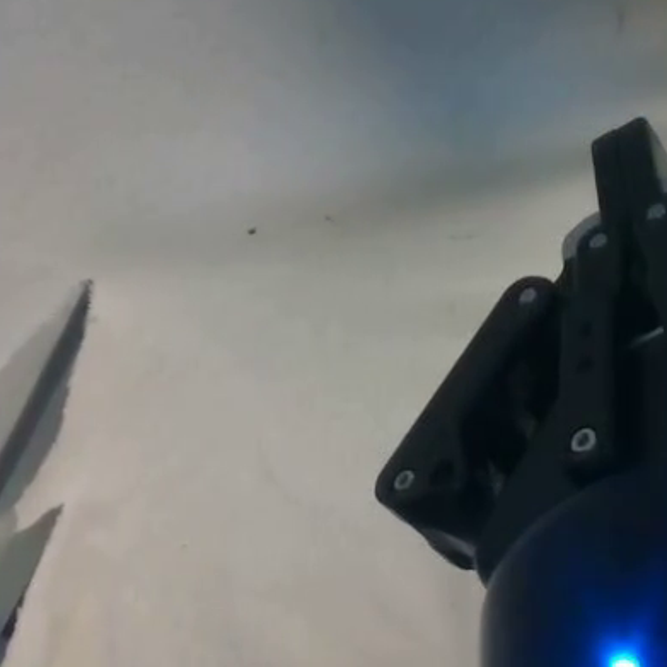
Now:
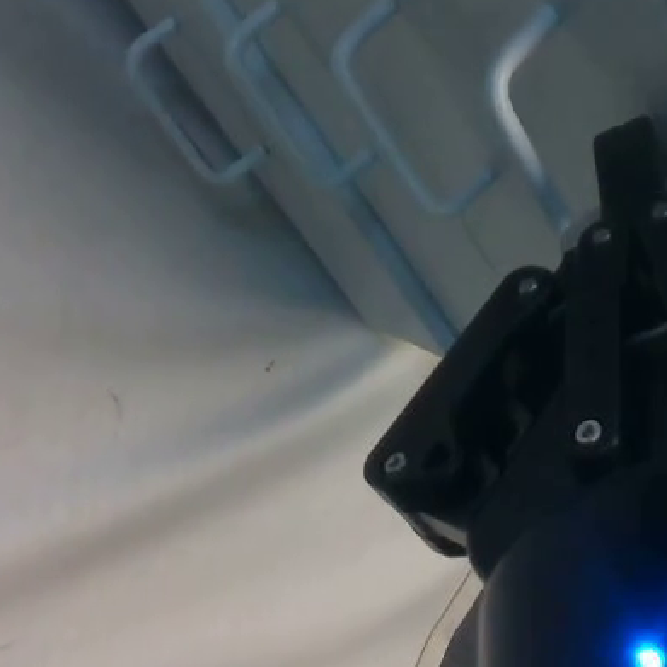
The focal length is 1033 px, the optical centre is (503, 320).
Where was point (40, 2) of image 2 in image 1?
out of view
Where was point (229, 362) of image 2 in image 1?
out of view
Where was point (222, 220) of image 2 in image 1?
out of view
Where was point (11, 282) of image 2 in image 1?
out of view
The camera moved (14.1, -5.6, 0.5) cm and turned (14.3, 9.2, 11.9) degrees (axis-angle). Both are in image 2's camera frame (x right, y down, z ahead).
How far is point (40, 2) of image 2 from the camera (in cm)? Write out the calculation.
Match in image 1: out of view, so can't triangulate
Depth ≈ 43.6 cm
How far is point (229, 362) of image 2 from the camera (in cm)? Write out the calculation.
Match in image 1: out of view, so can't triangulate
Depth ≈ 52.4 cm
